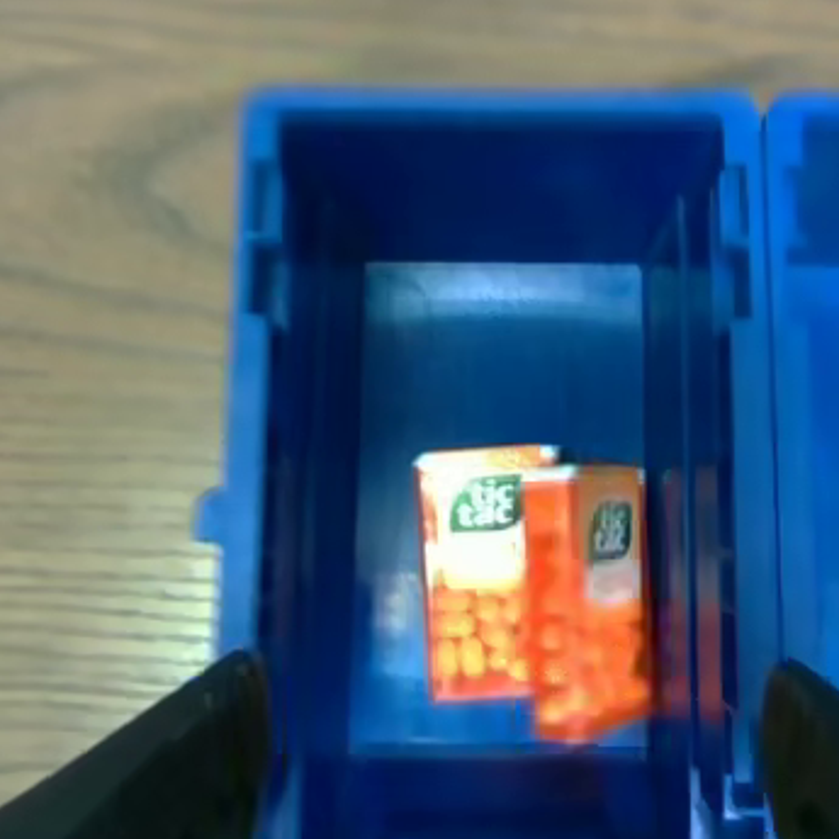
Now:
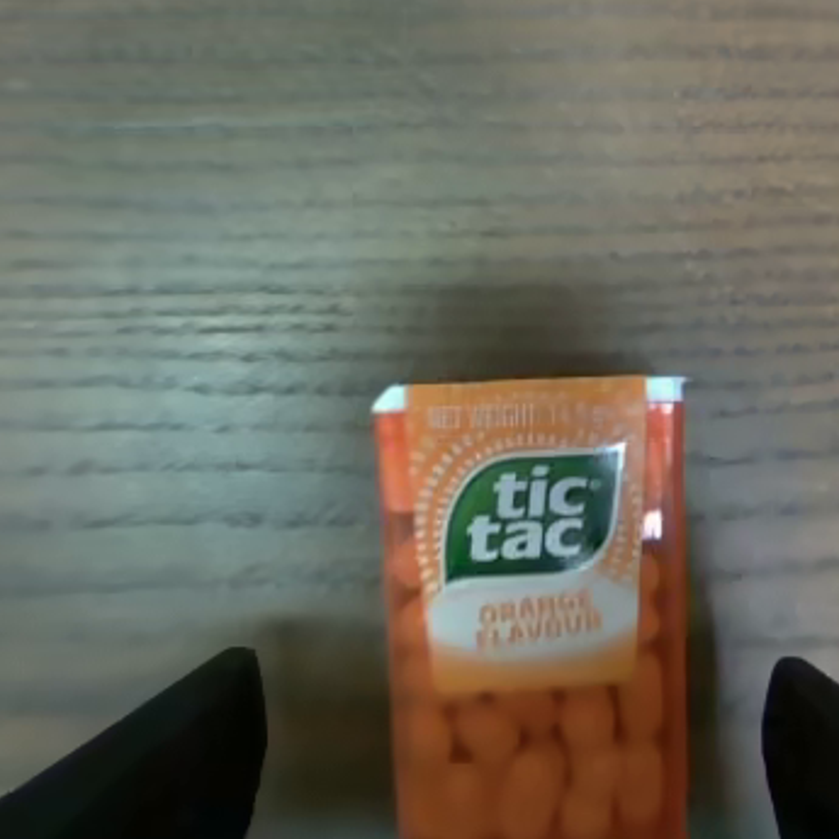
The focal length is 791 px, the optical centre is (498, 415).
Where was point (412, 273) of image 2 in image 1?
out of view
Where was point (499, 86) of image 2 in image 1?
out of view
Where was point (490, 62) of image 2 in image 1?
out of view
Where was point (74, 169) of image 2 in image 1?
out of view
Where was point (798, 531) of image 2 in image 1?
out of view
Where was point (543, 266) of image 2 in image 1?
out of view
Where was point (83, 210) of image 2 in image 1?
out of view
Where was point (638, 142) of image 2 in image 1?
out of view
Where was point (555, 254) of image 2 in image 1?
out of view
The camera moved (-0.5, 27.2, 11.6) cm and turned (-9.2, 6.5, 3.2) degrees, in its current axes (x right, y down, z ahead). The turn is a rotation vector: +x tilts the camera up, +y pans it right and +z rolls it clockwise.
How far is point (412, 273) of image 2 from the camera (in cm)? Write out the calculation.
Same point in image 1: out of view, so can't triangulate
Depth ≈ 10.8 cm
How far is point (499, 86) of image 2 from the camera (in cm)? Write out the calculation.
Same point in image 1: out of view, so can't triangulate
Depth ≈ 10.9 cm
